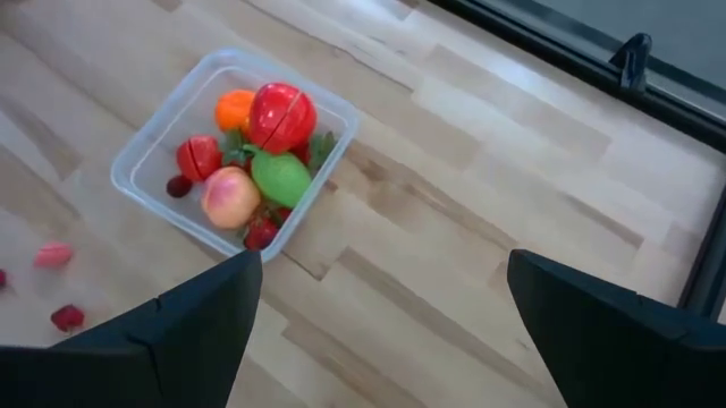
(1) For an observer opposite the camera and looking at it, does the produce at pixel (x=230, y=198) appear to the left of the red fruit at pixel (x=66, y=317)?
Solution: Yes.
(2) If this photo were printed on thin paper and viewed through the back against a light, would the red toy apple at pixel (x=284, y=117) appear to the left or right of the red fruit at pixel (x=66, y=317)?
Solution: Left.
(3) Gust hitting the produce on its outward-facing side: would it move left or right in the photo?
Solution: Right.
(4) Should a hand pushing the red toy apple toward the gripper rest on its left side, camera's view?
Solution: Yes.
